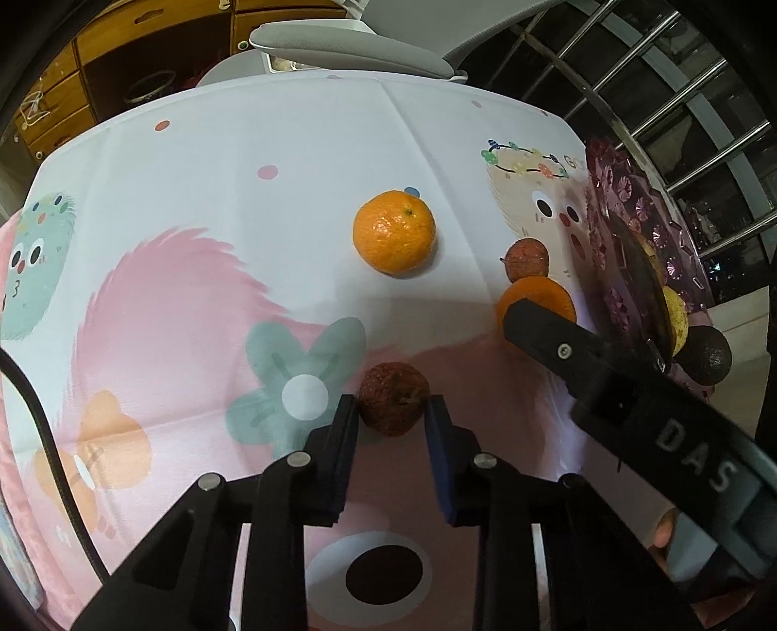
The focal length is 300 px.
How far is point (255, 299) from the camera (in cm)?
13.3
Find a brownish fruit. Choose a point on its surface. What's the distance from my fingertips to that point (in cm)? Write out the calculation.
Where the fingertips would meet: at (386, 407), depth ≈ 13.1 cm
Brownish fruit: at (392, 390), depth ≈ 11.9 cm
Ahead = object depth - fingertip depth = 11.9 - 13.1 = -1.2 cm
Right of the fingertips ≈ 0.3 cm
Down from the fingertips ≈ -1.0 cm
Total distance = sqrt(ahead^2 + right^2 + down^2) = sqrt((-1.2)^2 + 0.3^2 + (-1.0)^2) = 1.6 cm
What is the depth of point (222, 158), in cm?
14.4
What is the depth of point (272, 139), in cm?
15.8
